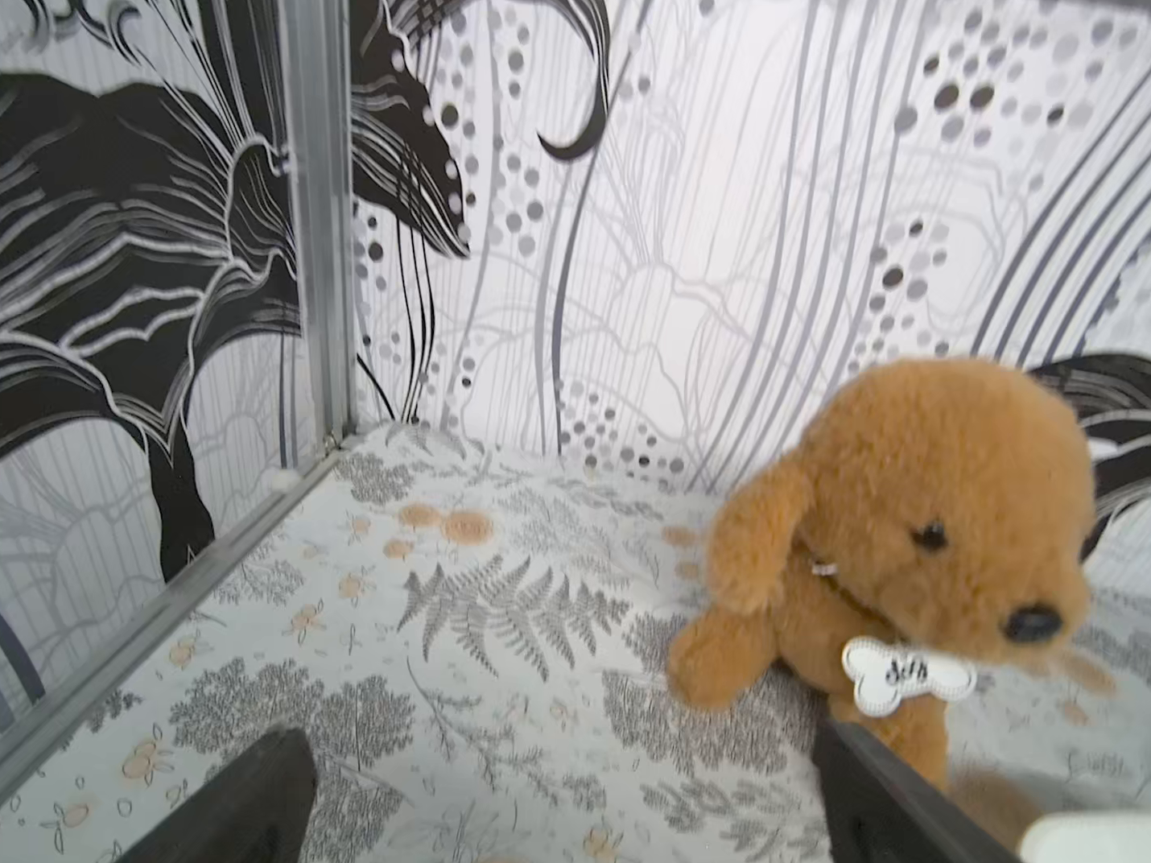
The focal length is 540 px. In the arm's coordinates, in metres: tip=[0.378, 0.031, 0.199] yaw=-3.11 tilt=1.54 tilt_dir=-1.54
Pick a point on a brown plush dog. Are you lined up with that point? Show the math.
Brown plush dog: at (893, 557)
Spot straight below the gripper: below the image
Error right in the image ≈ 0.157 m
Error up in the image ≈ 0.124 m
Image right, in the arm's axes = (cos(yaw), sin(yaw)) = (cos(-3.11), sin(-3.11)) = (-1.000, -0.032)
Image up, in the arm's axes = (-sin(yaw), cos(yaw)) = (0.032, -1.000)
Move = error right × image right + error up × image up = 0.157 × (-1.000, -0.032) + 0.124 × (0.032, -1.000) = (-0.153, -0.129) m
New position = tip + move = (0.378, 0.031) + (-0.153, -0.129) = (0.225, -0.098) m
Length of the move = √((-0.153)² + (-0.129)²) = 0.200 m
Lined up (within 0.02 m)? 0.200 ≥ 0.02, so no
